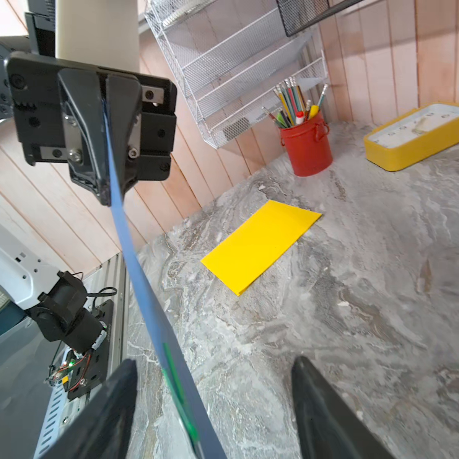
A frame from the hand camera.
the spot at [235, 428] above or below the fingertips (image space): below
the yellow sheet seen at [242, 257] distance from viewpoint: 49cm
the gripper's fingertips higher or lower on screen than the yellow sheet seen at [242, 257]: lower
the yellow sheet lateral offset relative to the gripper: 5cm right
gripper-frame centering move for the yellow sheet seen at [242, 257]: 5cm right, 18cm down
